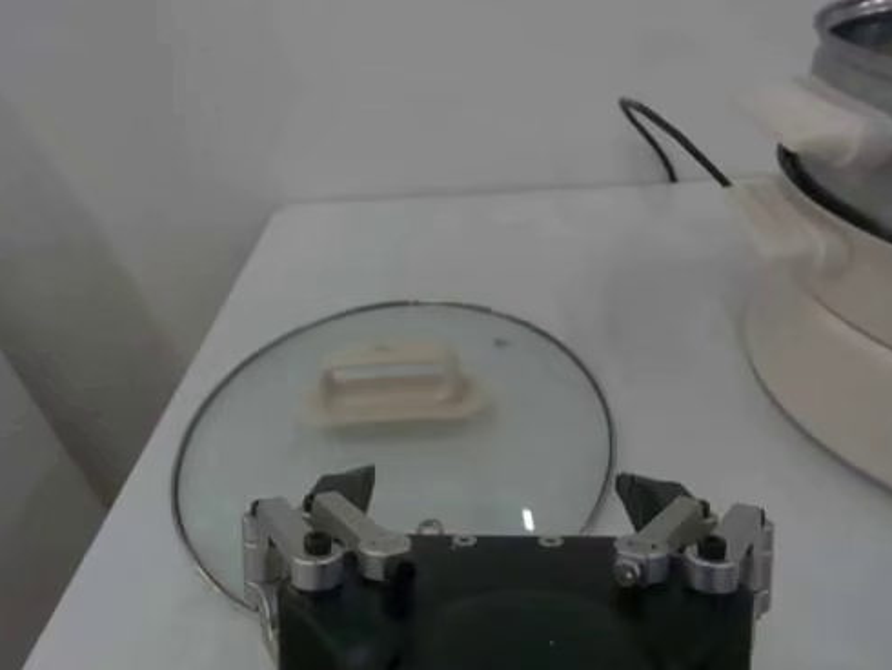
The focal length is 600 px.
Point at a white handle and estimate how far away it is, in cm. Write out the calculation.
Location: (394, 390)
Edge pixels: (317, 387), (469, 377)
Size in pixels = sqrt((469 - 317)^2 + (387 - 377)^2) = 152 px
True size: about 9.6 cm
Depth = focal length * true size / size in pixels = 600 * 9.6 / 152 = 37.9 cm
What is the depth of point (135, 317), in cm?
75.6
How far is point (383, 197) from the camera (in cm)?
68.4
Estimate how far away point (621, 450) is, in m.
0.383
